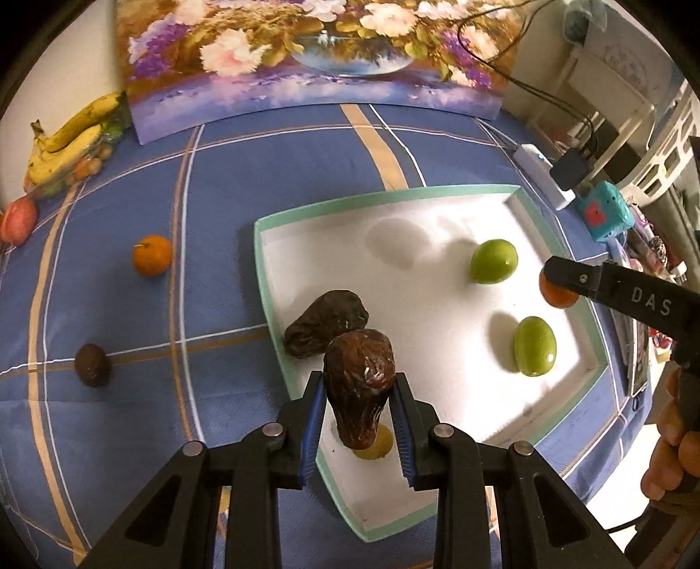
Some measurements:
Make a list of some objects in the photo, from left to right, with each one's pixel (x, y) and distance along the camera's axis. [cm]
1. orange fruit: [152, 256]; 16.4 cm
2. yellow round fruit: [383, 444]; 15.0 cm
3. white tray: [406, 254]; 21.9 cm
4. green fruit: [494, 261]; 19.4 cm
5. green fruit: [535, 342]; 17.6 cm
6. white power strip: [537, 167]; 29.4 cm
7. orange fruit: [557, 296]; 14.1 cm

